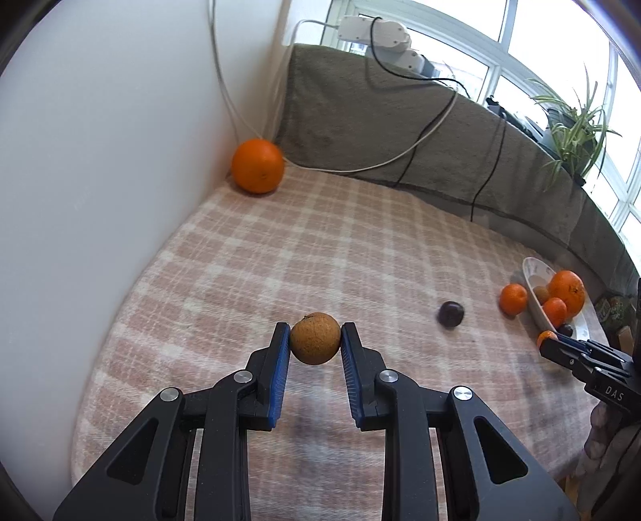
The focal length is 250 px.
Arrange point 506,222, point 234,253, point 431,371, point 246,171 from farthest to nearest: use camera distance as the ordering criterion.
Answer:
point 506,222 → point 246,171 → point 234,253 → point 431,371

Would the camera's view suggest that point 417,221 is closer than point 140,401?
No

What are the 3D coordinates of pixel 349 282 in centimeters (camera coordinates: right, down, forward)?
(2.8, 1.4, 20.5)

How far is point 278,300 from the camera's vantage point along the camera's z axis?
0.179m

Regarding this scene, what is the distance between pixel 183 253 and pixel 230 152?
15.5 cm

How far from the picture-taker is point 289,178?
32.5 centimetres

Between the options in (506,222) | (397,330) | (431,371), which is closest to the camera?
(431,371)

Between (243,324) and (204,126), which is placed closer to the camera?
(243,324)

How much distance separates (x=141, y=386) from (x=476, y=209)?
513 mm

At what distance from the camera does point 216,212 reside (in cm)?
23.8

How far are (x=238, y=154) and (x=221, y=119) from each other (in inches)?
1.85

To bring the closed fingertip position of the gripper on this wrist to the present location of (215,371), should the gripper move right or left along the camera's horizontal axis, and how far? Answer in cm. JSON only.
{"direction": "left", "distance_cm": 6.0}

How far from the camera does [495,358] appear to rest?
17.3cm

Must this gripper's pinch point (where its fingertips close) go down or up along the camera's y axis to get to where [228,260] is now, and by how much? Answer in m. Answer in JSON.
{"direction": "up", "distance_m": 0.040}

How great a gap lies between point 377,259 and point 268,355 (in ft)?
0.562

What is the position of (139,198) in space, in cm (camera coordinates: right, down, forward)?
(-13.0, -5.0, 14.3)

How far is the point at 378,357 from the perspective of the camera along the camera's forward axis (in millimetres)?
91

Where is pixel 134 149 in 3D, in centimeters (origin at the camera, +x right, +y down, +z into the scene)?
(-12.3, -7.9, 11.9)

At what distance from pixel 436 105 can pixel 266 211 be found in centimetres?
29.4

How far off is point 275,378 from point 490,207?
0.469 meters

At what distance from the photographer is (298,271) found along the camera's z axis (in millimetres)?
204

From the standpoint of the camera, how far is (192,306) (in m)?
0.158

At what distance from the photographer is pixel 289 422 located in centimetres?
11.8

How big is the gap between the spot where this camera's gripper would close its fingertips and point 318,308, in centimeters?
5.0

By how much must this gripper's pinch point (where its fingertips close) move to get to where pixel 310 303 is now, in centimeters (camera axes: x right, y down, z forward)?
(-0.4, -0.7, 5.2)

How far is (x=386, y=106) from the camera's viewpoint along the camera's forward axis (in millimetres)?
296

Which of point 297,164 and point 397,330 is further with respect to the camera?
point 297,164
